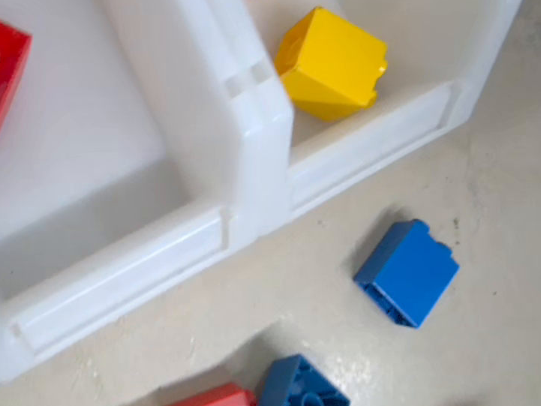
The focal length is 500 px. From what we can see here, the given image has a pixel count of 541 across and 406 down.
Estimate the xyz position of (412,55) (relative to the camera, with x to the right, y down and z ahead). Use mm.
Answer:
(63, -67, 273)

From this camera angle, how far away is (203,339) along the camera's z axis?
0.247 meters

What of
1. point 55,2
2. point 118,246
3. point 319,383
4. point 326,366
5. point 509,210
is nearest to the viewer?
point 118,246

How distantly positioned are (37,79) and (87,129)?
0.105 ft

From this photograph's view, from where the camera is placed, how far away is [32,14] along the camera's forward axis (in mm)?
217

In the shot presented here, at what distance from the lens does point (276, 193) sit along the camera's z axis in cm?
21.2

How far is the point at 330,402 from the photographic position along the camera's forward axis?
256mm

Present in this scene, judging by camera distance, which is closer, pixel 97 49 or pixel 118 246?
pixel 118 246

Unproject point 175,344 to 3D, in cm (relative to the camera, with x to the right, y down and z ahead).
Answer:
(-4.6, 6.3, 24.1)

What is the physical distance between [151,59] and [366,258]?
0.149 m

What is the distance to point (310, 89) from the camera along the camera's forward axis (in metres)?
0.253

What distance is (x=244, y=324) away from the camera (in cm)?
25.7

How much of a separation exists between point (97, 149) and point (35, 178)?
0.032 meters

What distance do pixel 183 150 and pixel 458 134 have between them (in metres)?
0.164

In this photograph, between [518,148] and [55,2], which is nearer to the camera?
[55,2]

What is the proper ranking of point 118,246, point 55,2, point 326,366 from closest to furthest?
1. point 118,246
2. point 55,2
3. point 326,366

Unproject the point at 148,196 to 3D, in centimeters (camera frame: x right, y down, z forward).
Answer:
(-5.9, -0.3, 23.6)

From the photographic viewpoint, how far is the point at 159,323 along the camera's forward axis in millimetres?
238

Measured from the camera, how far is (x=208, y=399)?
0.236 metres

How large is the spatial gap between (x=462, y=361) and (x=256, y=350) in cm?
11.3

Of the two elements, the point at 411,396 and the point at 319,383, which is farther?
the point at 411,396

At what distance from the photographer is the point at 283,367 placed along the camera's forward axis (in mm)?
249
